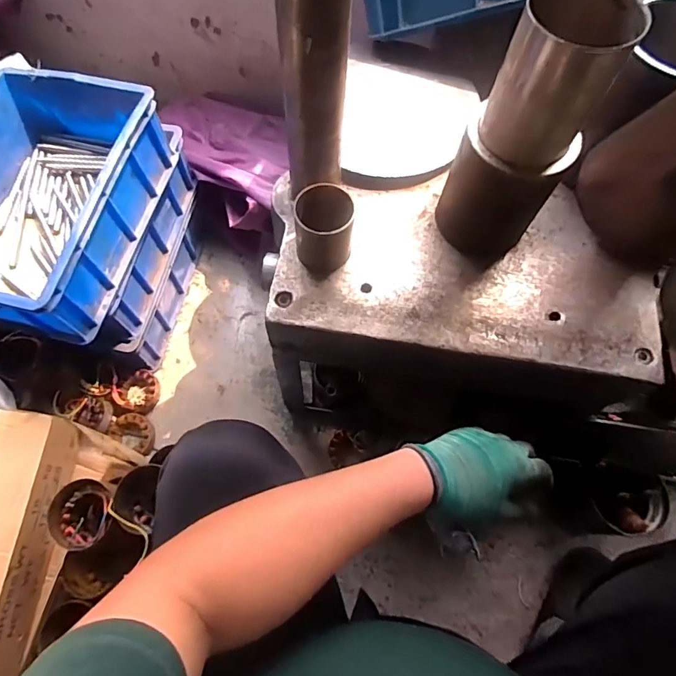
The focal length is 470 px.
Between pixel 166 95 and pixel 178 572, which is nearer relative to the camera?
pixel 178 572

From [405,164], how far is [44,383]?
735 millimetres

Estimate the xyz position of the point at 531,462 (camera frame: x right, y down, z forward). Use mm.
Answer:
(197, 126, 507)

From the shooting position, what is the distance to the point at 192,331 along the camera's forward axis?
1.011m

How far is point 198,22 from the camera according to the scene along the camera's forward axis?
0.990 meters

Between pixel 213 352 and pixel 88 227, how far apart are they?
42.1cm

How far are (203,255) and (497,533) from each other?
32.74 inches

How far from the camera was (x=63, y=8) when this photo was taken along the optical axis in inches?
38.94

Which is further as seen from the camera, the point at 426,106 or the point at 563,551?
the point at 563,551

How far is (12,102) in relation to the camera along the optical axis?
745mm

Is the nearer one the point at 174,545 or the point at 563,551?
the point at 174,545

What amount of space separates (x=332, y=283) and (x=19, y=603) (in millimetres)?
650

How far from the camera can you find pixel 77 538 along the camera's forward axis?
0.660 m

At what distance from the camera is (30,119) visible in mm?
777

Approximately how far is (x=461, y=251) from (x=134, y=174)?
517 millimetres

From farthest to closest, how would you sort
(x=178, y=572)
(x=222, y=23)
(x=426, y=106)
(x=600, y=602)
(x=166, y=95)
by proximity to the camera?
1. (x=166, y=95)
2. (x=222, y=23)
3. (x=426, y=106)
4. (x=600, y=602)
5. (x=178, y=572)

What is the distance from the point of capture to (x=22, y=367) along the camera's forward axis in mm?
798

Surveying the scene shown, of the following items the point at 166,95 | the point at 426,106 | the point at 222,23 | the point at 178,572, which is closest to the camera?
the point at 178,572

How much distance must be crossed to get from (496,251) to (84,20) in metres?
1.076

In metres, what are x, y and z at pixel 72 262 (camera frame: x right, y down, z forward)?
(-0.360, -0.104, 0.608)

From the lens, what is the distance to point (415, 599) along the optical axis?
0.846 meters

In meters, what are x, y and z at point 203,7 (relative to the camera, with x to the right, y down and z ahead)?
(-0.291, -0.715, 0.960)

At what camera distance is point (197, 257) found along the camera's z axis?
1.072m
